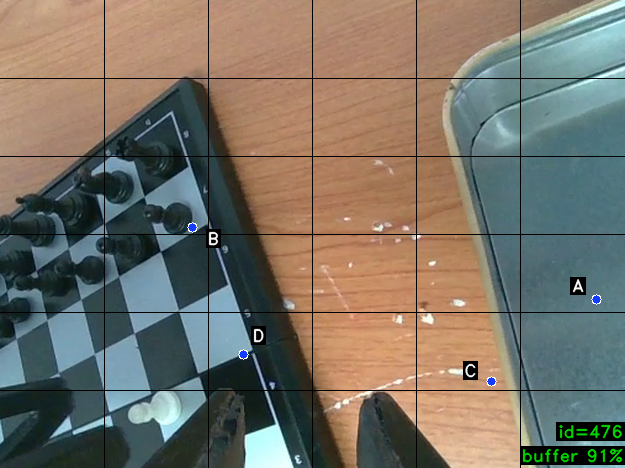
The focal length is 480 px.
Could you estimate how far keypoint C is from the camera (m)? ~0.181 meters
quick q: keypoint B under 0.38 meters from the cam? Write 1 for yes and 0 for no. 1
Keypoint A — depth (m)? ~0.166 meters
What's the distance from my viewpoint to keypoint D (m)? ~0.212 meters
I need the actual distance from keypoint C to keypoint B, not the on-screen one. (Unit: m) ~0.147 meters
